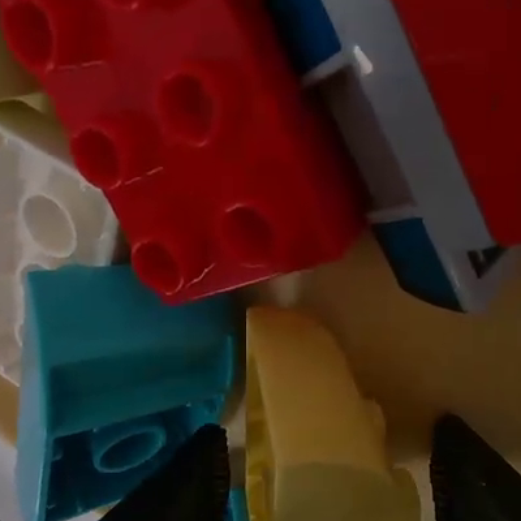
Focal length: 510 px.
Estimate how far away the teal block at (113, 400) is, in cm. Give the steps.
Actual size ≈ 3.5 cm
Edges: (19, 395), (225, 406)
Size in the image = √((225 - 19)² + (406 - 395)²) = 206 px
Depth = focal length · actual size / size in the image = 510 · 3.5 / 206 = 8.7 cm
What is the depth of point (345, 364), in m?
0.086
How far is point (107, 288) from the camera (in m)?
0.086
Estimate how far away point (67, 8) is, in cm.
6.2
